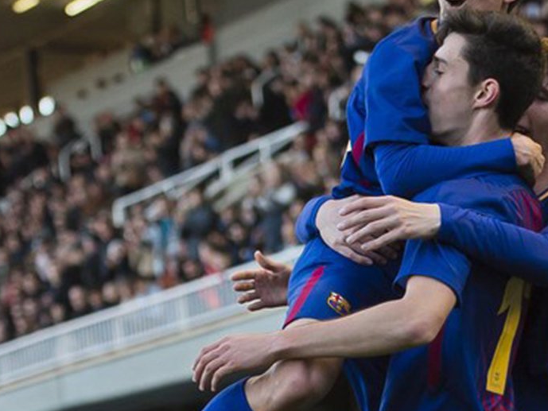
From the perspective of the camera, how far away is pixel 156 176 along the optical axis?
23.3 metres

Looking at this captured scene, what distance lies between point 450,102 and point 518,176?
246 mm

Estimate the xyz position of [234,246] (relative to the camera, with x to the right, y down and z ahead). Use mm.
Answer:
(-368, 375, 18900)

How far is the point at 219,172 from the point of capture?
22.2m

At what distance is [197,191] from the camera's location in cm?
2105

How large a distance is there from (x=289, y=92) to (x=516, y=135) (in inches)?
673

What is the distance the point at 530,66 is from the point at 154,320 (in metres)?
14.6

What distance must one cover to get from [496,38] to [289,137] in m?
15.8

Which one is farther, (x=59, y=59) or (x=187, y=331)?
(x=59, y=59)

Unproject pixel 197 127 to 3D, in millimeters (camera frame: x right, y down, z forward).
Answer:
(-858, -875, 22981)

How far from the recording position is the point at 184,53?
27.9 metres

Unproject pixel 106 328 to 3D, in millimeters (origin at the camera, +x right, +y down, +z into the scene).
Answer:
(-1625, 1199, 19856)

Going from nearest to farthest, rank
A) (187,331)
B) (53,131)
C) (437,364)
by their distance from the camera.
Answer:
(437,364) → (187,331) → (53,131)

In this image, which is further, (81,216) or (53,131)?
(53,131)

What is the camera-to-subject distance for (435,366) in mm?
4608

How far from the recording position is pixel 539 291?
4867mm

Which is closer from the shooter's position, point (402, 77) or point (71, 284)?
point (402, 77)

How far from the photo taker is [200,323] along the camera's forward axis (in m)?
18.4

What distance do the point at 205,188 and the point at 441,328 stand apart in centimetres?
1753

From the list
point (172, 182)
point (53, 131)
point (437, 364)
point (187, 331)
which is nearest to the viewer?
point (437, 364)

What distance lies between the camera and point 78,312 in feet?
70.3

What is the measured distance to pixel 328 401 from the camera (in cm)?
2129

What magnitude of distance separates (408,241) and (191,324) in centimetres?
1401
